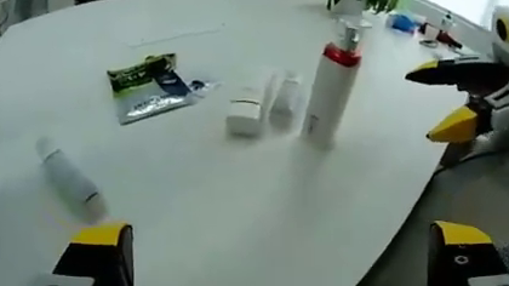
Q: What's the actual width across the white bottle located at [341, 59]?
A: The white bottle located at [341, 59] is approximately 4.5 cm in width.
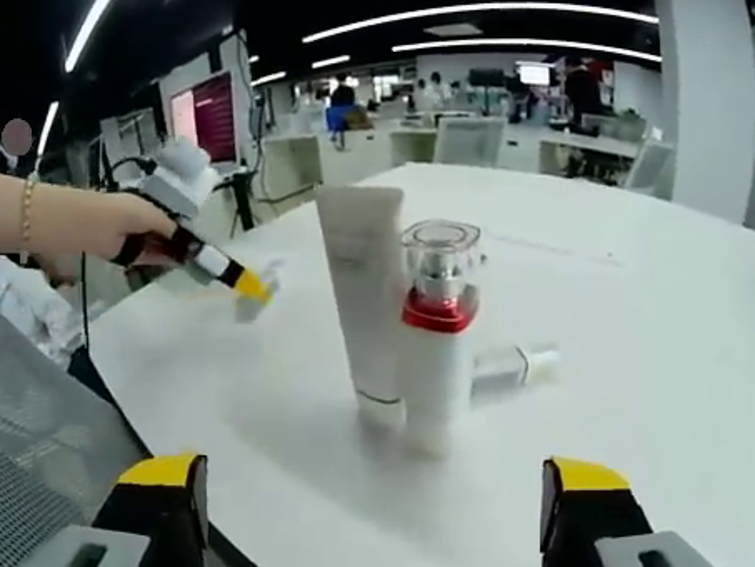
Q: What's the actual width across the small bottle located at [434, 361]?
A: The small bottle located at [434, 361] is approximately 4.1 cm in width.
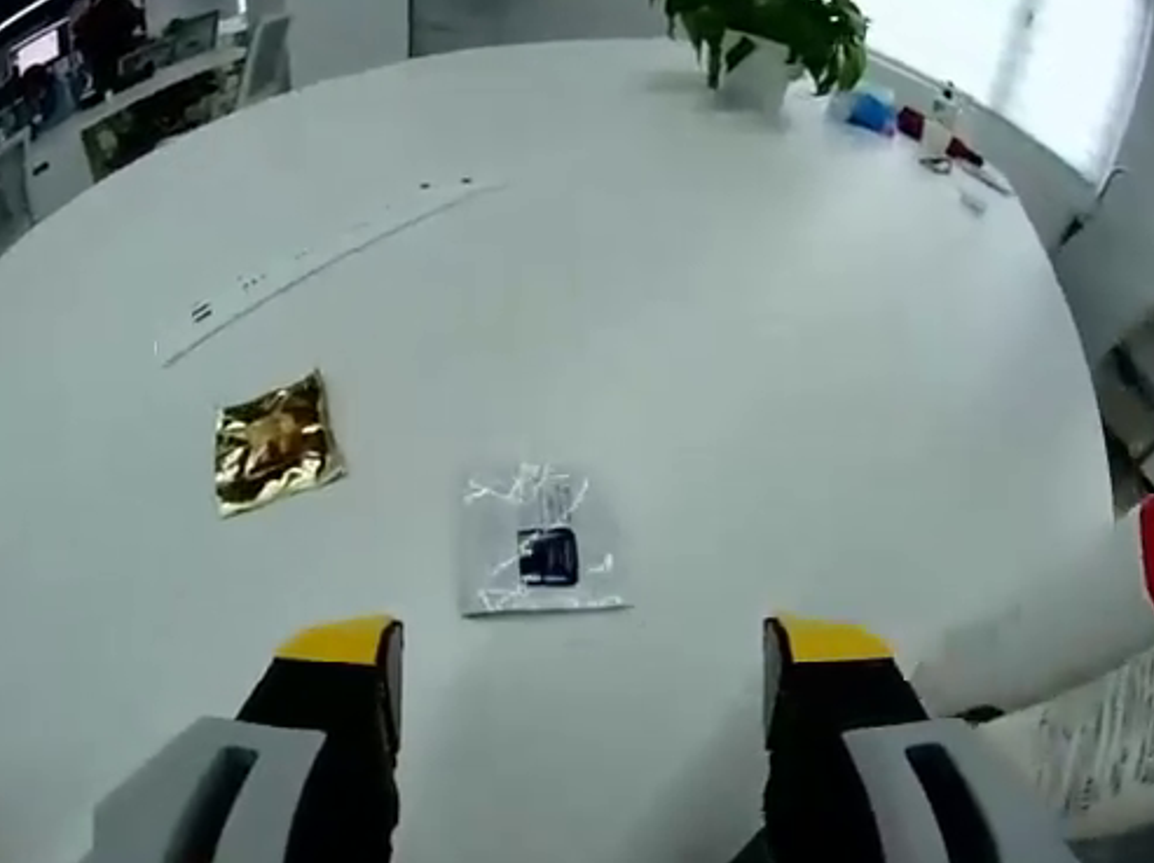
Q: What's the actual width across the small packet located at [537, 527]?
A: The small packet located at [537, 527] is approximately 5.9 cm in width.
